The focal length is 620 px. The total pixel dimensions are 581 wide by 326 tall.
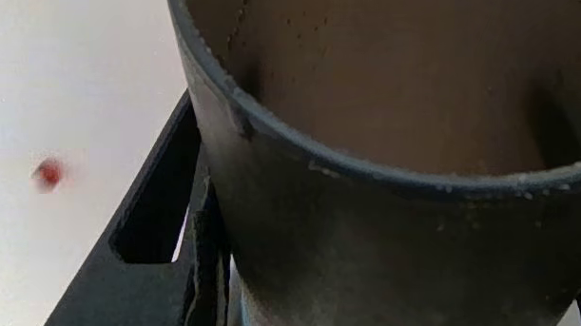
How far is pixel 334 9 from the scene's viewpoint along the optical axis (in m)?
0.134

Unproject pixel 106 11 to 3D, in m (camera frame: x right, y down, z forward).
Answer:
(-0.049, -0.041, 0.166)

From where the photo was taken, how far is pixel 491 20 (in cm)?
12.8

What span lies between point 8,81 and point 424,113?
11.2 cm

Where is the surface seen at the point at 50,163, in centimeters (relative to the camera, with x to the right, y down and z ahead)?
(-7.1, -0.1, 19.1)

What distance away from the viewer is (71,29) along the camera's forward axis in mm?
166

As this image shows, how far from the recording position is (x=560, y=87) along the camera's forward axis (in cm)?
11.9

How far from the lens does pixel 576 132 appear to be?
117 mm

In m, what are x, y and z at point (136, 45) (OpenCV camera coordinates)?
(-0.043, -0.033, 0.175)

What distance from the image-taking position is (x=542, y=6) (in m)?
0.117

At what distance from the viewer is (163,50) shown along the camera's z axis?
180mm

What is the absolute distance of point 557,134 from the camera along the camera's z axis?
0.407 ft

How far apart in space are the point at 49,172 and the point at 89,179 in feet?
0.038

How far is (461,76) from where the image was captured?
14.3 cm
